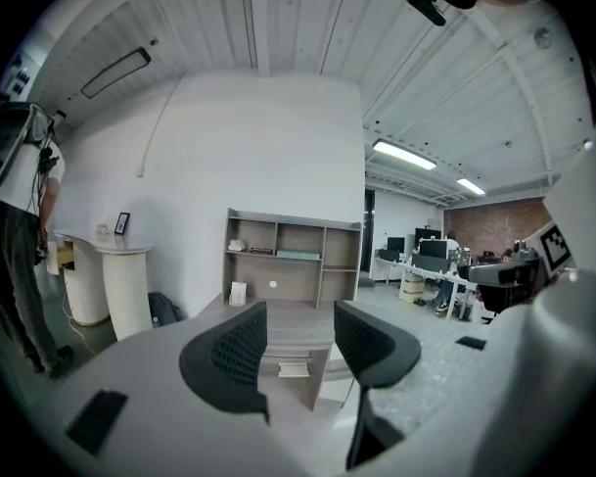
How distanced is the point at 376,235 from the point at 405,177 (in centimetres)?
166.8

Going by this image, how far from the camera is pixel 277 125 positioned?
0.981 meters

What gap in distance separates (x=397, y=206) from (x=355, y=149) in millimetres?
3738

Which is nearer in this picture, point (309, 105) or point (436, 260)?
point (309, 105)

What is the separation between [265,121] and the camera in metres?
0.969

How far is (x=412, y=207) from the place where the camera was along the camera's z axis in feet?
12.817

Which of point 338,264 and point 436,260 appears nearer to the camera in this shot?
point 338,264

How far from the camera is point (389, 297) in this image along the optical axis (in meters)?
2.823

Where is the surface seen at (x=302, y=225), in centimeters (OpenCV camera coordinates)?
(3.4, -8.7, 100.1)

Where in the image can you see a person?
(20, 239)

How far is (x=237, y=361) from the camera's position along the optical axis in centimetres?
6.4

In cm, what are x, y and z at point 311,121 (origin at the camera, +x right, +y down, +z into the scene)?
(11.0, -95.3, 100.9)

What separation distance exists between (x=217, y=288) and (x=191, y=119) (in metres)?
1.422

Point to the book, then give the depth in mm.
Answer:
(298,254), 853 mm

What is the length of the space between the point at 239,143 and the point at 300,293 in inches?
47.68

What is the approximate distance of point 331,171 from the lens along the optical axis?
3.408 ft

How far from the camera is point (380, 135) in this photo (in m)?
1.834

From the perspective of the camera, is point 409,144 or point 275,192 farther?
point 409,144

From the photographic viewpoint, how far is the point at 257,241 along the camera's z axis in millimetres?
994
